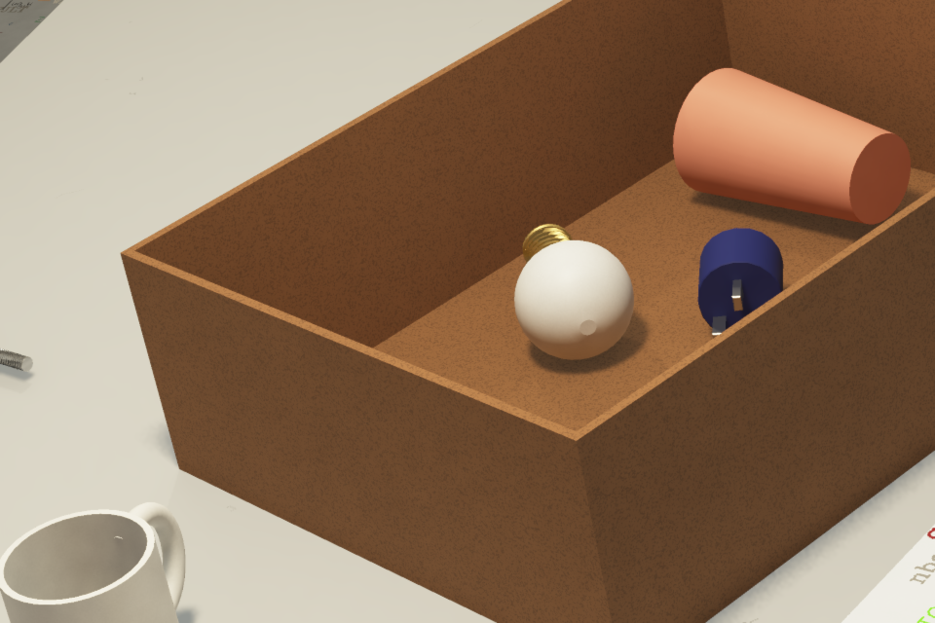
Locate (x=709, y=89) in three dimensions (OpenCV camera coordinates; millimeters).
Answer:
(123, -113, 1550)

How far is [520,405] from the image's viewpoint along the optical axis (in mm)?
1442

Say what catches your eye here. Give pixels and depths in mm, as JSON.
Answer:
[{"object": "plug", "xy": [737, 276], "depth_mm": 1441}, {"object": "mug", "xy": [93, 566], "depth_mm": 1291}]

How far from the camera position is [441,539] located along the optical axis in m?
1.30

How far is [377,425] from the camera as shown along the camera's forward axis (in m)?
1.30

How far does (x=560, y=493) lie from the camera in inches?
47.76

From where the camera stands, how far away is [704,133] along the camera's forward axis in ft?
5.06

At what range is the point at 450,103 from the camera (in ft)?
4.94

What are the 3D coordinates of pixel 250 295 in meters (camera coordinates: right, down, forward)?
(-0.103, -0.008, 1.450)

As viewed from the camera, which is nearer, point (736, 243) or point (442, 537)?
point (442, 537)

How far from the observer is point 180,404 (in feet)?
4.66

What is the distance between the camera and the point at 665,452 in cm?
122.6

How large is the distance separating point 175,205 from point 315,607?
16.54 inches

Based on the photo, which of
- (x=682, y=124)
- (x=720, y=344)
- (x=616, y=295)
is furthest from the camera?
(x=682, y=124)

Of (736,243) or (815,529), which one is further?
(736,243)

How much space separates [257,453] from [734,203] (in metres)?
0.32

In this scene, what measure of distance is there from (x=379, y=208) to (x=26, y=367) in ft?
0.68

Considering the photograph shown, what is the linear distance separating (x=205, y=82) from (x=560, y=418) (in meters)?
0.49
